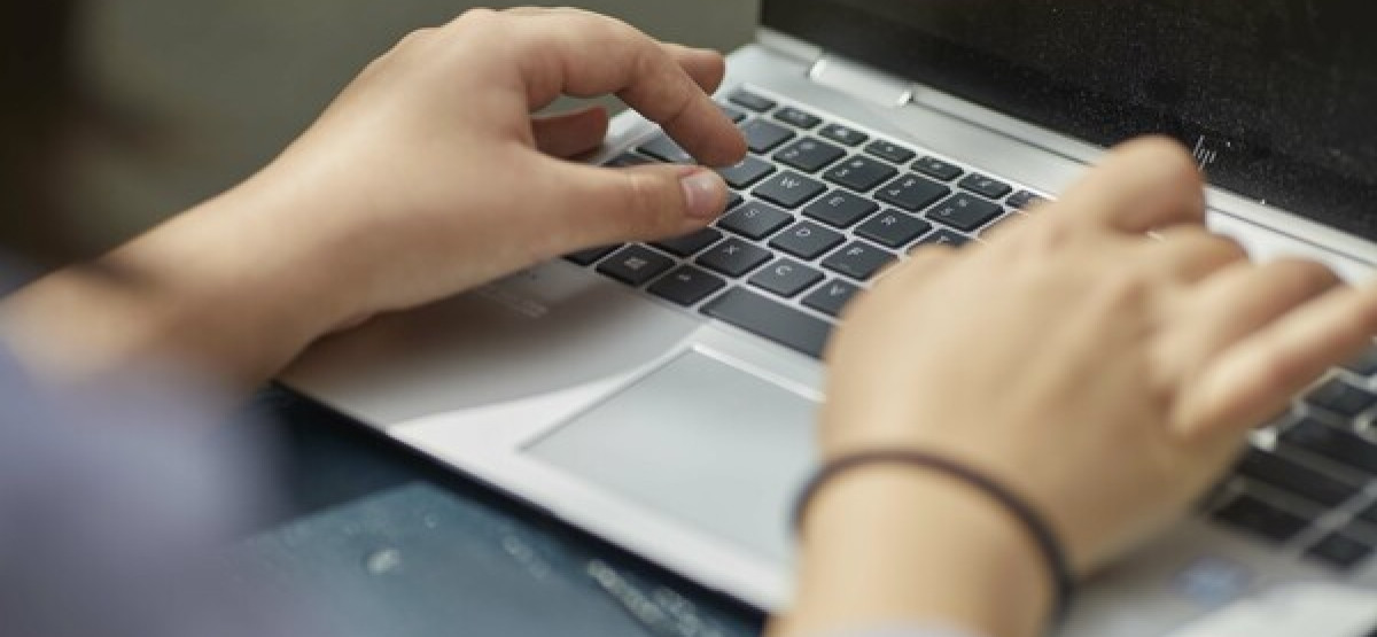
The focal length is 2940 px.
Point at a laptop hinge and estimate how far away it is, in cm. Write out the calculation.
Position in the image: (861, 82)
Edge pixels: (813, 65), (911, 98)
Apparent size = √((911 - 813)² + (98 - 65)²) = 103 px
True size ≈ 3.4 cm
Distance = focal length × true size / apparent size = 2940 × 3.4 / 103 = 97.0 cm
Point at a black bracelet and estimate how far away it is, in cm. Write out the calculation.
Position in the image: (966, 478)
Edge pixels: (832, 460), (1074, 574)
Apparent size = √((1074 - 832)² + (574 - 460)²) = 268 px
True size ≈ 6.3 cm
Distance = focal length × true size / apparent size = 2940 × 6.3 / 268 = 69.1 cm
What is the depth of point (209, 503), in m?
0.778
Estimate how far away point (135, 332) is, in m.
0.787
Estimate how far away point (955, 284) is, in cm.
72.8
